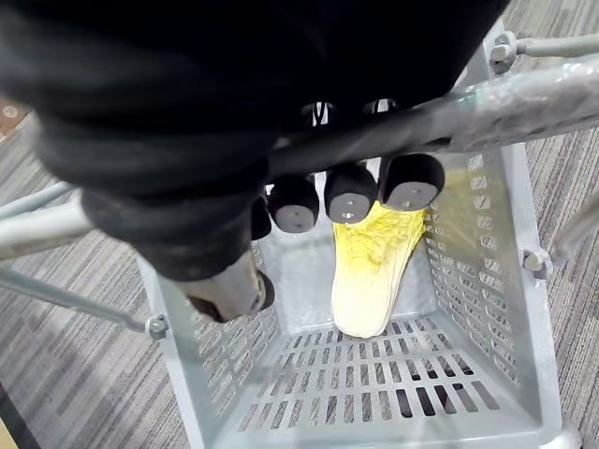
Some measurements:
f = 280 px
**Tell me the distance from the viewpoint to the surface at column 524, row 376. Round it.**
The depth is 7in.

**Check whether the surface at column 386, row 363 lies at a greater depth than the grey plastic basket seen at column 476, row 280.**
yes

**how far the surface at column 212, row 429 from the grey plastic basket seen at column 476, row 280
Round it.**
That's roughly 9in.

**Along the viewing direction, how far away is the surface at column 440, row 254? Round it.**
Roughly 12in from the viewpoint.

**How far apart, point to point, are the surface at column 386, row 363 and the surface at column 263, row 326? Round it.**
Somewhere around 6in.

